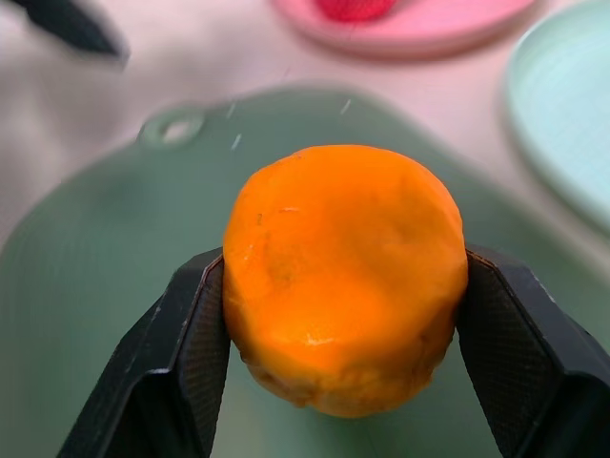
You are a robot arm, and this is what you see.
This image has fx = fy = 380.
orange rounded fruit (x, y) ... x=342, y=277
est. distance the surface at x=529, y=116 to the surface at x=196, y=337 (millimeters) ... 181
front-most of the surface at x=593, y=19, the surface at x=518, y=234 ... surface at x=518, y=234
